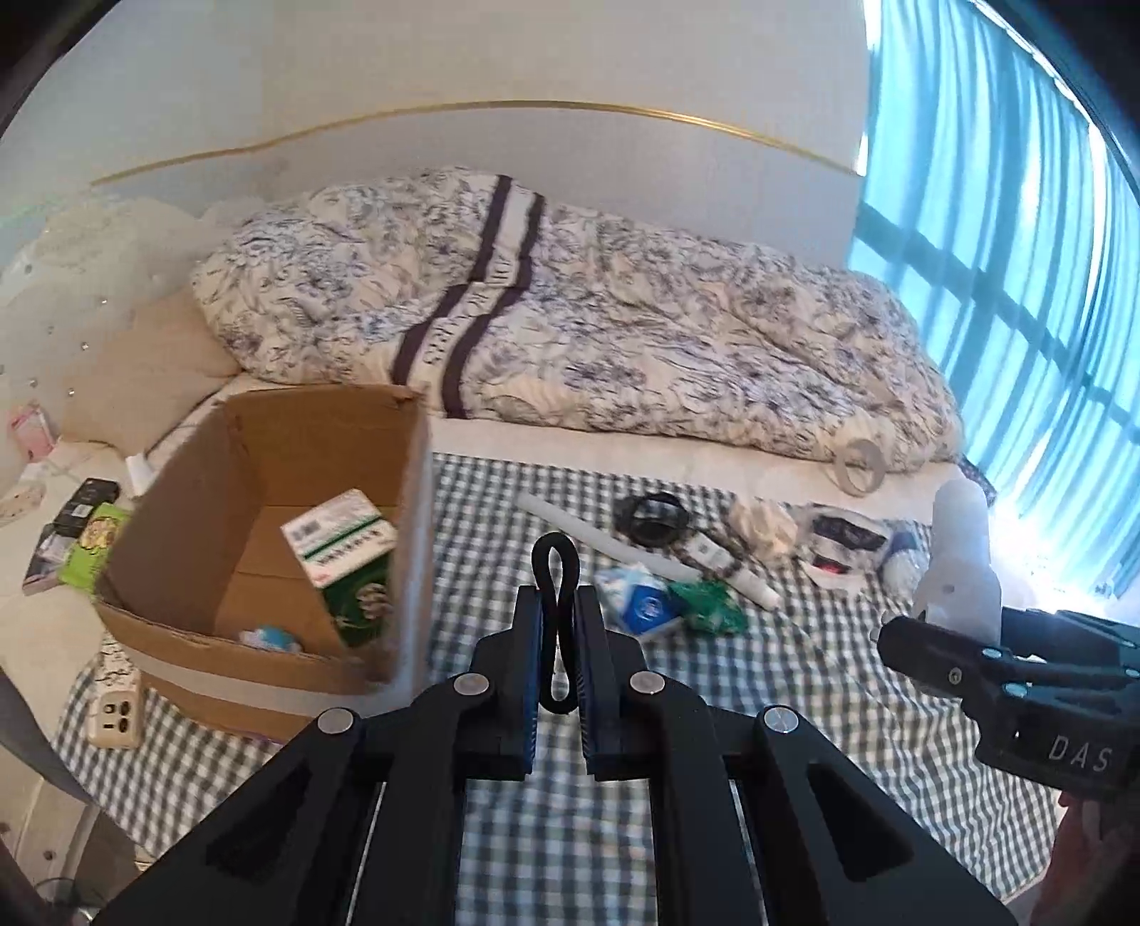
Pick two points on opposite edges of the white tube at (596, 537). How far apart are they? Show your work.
Actual span ≈ 20.9 cm
Endpoints: (516, 501), (695, 582)
Apparent span = √((695 − 516)² + (582 − 501)²) = 196 px
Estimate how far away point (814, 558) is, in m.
0.419
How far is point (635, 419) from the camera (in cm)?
59.4
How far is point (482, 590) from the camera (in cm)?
39.1
